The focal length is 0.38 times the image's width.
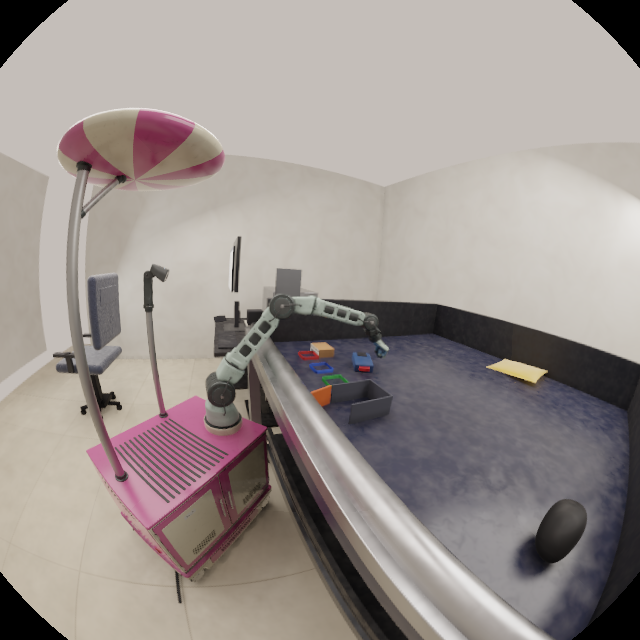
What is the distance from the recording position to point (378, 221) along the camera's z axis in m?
3.950

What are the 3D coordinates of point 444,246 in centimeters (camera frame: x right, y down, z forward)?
(161.9, -95.6, 281.4)

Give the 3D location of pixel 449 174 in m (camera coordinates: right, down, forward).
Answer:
(1.724, -1.937, 2.550)

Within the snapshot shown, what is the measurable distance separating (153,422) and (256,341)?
2.260 feet

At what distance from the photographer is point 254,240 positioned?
325.0 cm

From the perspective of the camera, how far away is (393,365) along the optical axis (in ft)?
4.059

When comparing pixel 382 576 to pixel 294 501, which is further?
pixel 294 501

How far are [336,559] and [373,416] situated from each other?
762 mm

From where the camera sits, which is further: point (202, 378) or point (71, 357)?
point (202, 378)

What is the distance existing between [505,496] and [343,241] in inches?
150.16

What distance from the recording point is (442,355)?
1.441 m

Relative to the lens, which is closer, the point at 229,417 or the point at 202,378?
the point at 229,417

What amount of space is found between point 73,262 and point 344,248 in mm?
3705

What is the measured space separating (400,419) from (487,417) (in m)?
0.362

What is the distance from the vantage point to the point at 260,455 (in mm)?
1043

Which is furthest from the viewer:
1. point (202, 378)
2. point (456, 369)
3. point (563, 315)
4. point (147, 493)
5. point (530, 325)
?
point (202, 378)

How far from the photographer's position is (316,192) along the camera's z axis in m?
3.424

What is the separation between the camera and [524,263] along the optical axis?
1818 mm

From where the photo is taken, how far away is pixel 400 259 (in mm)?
3634

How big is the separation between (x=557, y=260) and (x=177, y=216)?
14.487 ft

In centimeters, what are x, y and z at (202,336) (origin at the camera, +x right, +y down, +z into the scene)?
(-168.8, 23.7, 324.7)

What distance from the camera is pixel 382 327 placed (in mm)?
1782

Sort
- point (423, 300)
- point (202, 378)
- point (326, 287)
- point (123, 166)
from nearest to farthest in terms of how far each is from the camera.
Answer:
point (123, 166)
point (202, 378)
point (423, 300)
point (326, 287)
